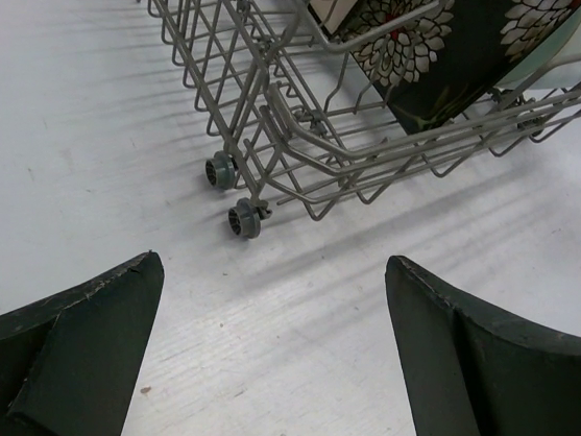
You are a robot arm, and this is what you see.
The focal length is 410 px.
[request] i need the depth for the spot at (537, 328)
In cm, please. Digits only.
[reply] 8.1
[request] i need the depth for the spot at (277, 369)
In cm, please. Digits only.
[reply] 32.3
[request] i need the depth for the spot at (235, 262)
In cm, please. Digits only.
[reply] 35.4
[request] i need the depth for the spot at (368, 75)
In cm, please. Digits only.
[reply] 47.5
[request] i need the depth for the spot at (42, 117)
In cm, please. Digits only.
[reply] 35.9
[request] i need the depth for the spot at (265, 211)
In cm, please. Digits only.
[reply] 35.2
